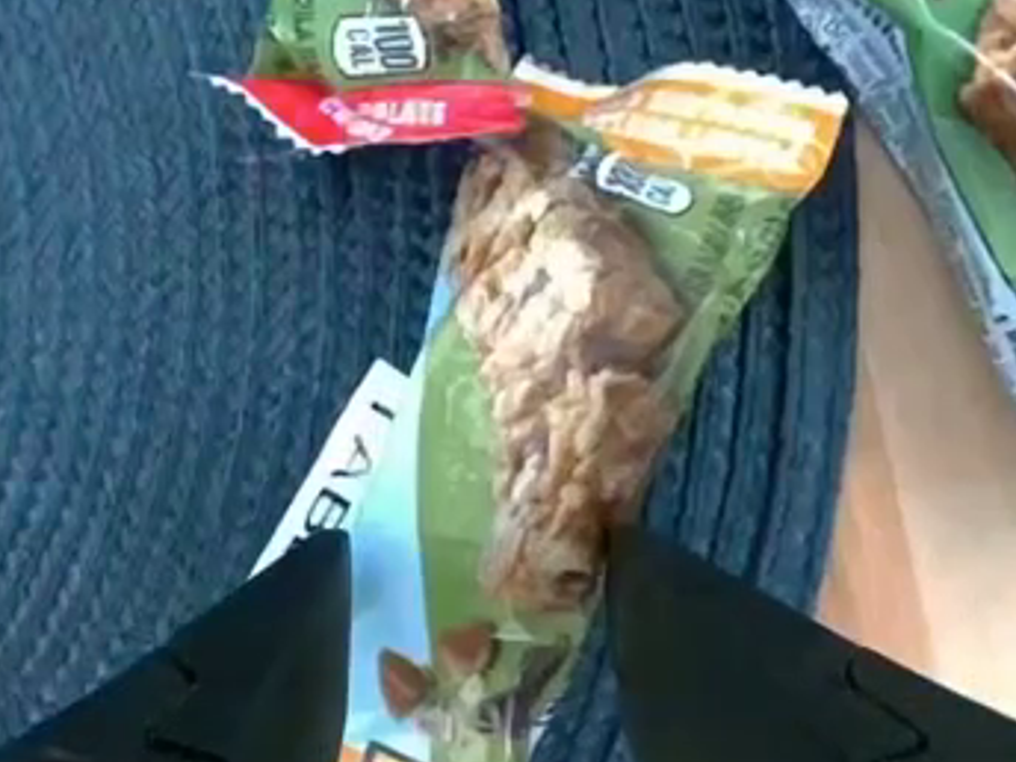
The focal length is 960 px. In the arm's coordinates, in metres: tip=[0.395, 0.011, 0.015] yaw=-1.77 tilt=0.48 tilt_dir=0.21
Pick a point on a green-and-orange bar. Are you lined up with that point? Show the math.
Green-and-orange bar: pixel (583, 352)
Where the gripper would land: (484, 575)
Gap right in the image: about 0.011 m
Gap up in the image: about 0.025 m
Image right, in the arm's axes = (cos(yaw), sin(yaw)) = (cos(-1.77), sin(-1.77)) = (-0.198, -0.980)
Image up, in the arm's axes = (-sin(yaw), cos(yaw)) = (0.980, -0.198)
Move = gap right * image right + gap up * image up = 0.011 * (-0.198, -0.980) + 0.025 * (0.980, -0.198) = (0.022, -0.016) m
New position = tip + move = (0.395, 0.011) + (0.022, -0.016) = (0.417, -0.005) m
Distance to move = sqrt(0.022^2 + (-0.016)^2) = 0.027 m
Lined up (within 0.02 m)? 0.027 >= 0.02, so no
